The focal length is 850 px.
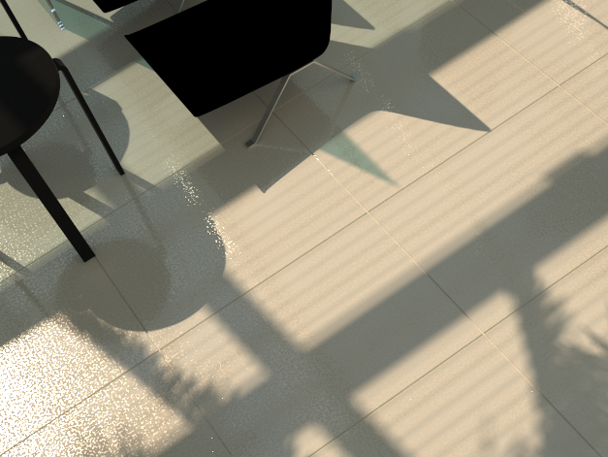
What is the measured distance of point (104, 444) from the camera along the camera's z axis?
3455mm

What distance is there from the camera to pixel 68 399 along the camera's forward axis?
11.9 feet

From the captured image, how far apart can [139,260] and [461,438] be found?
172 cm

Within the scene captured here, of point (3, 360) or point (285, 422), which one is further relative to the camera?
point (3, 360)

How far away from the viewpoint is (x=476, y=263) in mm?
3667

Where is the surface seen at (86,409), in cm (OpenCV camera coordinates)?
(-93, 77, 357)

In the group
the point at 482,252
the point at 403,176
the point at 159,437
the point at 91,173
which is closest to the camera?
the point at 159,437

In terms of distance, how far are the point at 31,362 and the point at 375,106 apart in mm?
2043

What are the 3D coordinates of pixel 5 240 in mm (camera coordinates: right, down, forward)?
(-1457, 64, 4203)

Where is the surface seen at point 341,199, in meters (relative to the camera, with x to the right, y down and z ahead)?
(0.18, -0.13, 4.00)

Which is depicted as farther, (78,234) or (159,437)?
(78,234)

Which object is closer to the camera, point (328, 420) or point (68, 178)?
point (328, 420)

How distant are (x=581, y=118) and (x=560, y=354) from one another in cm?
124

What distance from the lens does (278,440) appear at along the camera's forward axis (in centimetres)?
333

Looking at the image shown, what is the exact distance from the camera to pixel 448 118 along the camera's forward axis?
417cm

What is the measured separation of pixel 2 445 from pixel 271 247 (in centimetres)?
146

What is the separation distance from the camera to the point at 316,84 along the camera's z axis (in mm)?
4463

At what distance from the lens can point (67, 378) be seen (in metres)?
3.68

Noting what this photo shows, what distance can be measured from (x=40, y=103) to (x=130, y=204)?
0.78 meters

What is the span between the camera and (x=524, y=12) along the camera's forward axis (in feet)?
14.8

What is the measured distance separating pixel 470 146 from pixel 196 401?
68.7 inches

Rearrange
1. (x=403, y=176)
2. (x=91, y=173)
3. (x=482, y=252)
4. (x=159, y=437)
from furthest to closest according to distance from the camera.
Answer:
(x=91, y=173)
(x=403, y=176)
(x=482, y=252)
(x=159, y=437)

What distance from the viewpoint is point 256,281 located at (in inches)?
150
